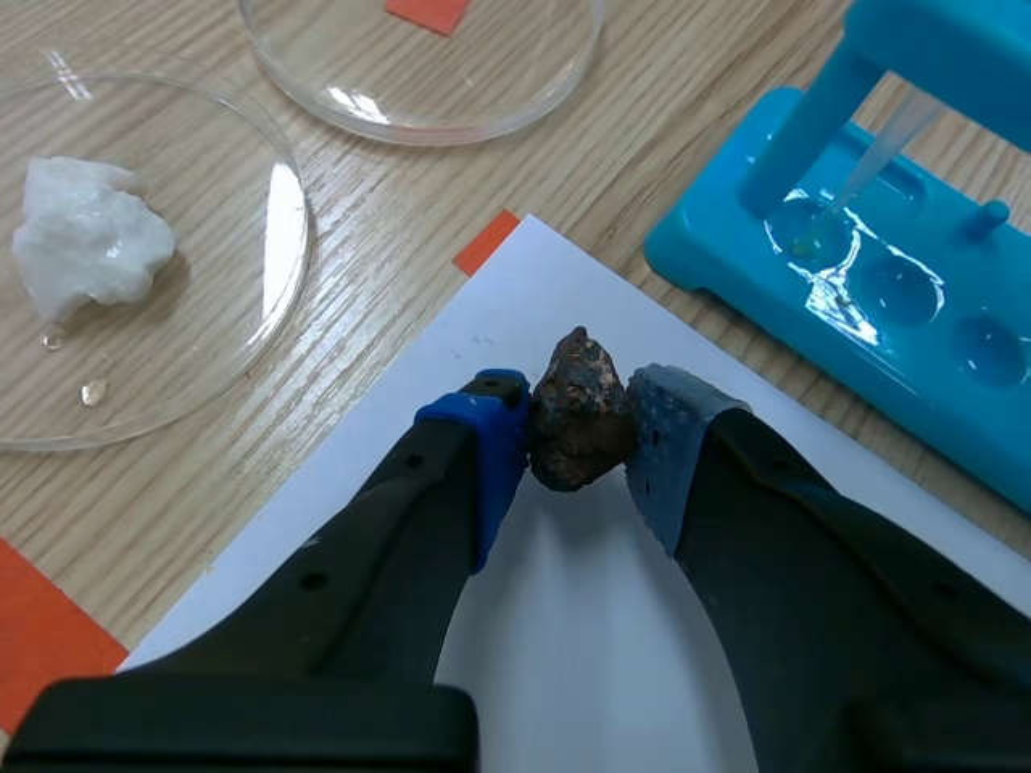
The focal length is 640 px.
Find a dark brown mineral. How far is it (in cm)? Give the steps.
Position in the image: (579, 429)
Edges: (582, 327), (582, 485)
Apparent size = 485 - 327 = 158 px
Actual size ≈ 3.1 cm
Distance = focal length · actual size / apparent size = 640 · 3.1 / 158 = 12.6 cm
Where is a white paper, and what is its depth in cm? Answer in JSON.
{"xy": [564, 646], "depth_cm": 11.6}
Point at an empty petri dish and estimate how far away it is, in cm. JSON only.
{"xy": [485, 100], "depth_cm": 15.6}
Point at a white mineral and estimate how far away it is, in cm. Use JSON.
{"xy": [91, 252], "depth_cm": 11.8}
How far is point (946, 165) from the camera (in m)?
0.166
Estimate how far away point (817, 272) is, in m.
0.133
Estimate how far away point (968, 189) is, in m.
0.164
